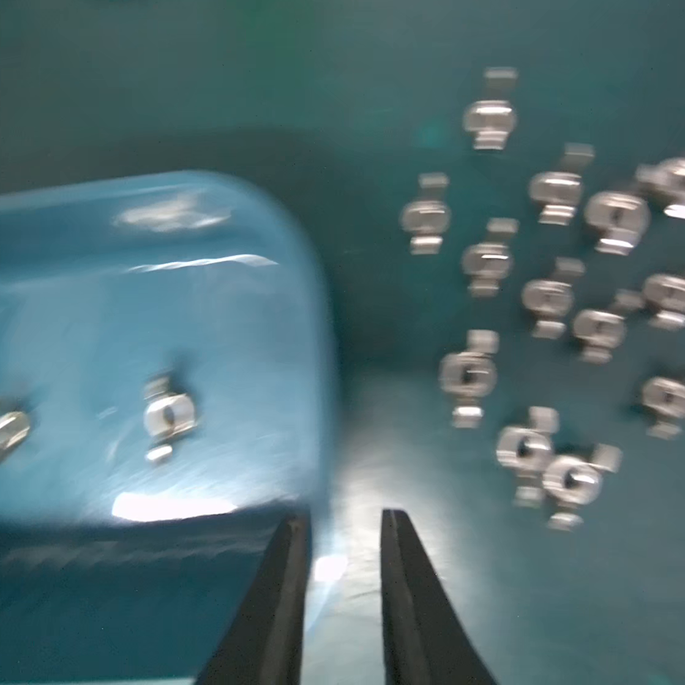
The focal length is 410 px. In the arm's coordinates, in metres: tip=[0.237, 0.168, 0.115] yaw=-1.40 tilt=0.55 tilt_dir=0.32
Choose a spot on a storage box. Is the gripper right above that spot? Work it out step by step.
Storage box: pixel (309, 332)
Going straight down, the gripper lands at: (345, 446)
Offset right in the image ≈ -0.017 m
Offset up in the image ≈ 0.052 m
Image right, in the arm's axes = (cos(yaw), sin(yaw)) = (cos(-1.40), sin(-1.40)) = (0.170, -0.985)
Image up, in the arm's axes = (-sin(yaw), cos(yaw)) = (0.985, 0.170)
Move = offset right × image right + offset up × image up = -0.017 × (0.170, -0.985) + 0.052 × (0.985, 0.170) = (0.048, 0.026) m
New position = tip + move = (0.237, 0.168) + (0.048, 0.026) = (0.285, 0.194) m
Length of the move = √(0.048² + 0.026²) = 0.055 m
Lined up (within 0.02 m)? 0.055 ≥ 0.02, so no
